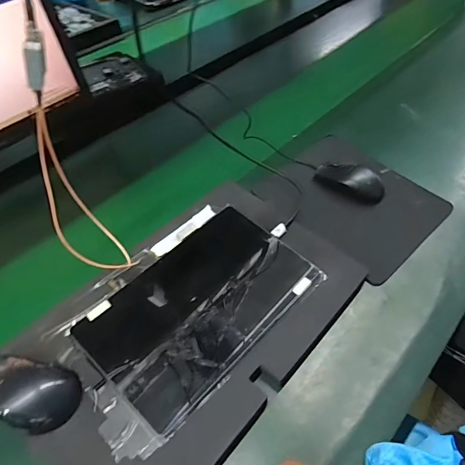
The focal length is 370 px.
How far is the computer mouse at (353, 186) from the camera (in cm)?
60.5
